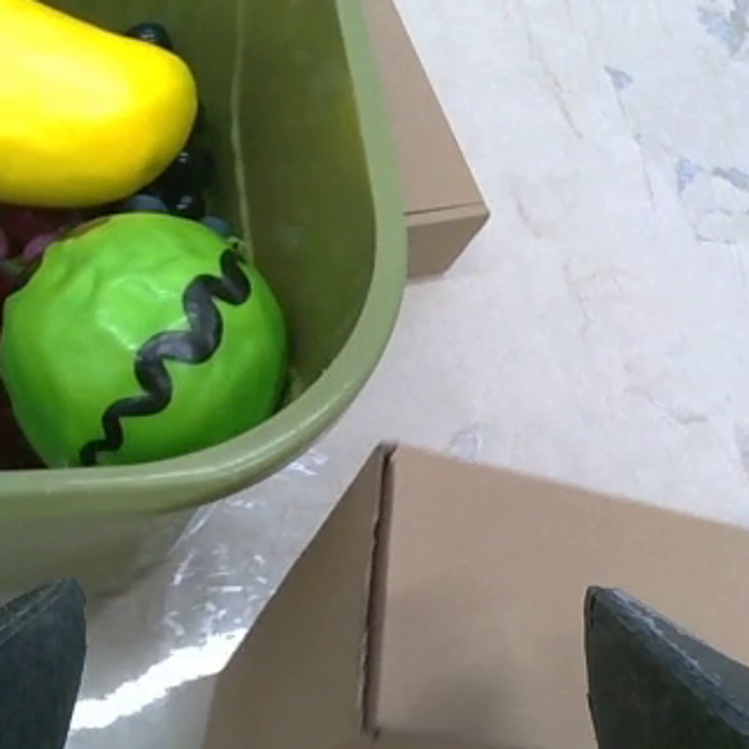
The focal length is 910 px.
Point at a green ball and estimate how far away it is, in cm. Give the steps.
Position in the image: (145, 331)
Edges: (4, 378), (273, 297)
Span in pixels = √((273 − 4)² + (378 − 297)²) = 281 px
True span ≈ 7.6 cm
Depth = focal length × true span / span in pixels = 910 × 7.6 / 281 = 24.6 cm
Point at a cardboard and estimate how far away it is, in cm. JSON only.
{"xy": [445, 203], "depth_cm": 38.6}
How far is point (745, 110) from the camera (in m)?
0.563
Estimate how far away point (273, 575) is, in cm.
35.7
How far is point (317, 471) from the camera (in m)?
0.379
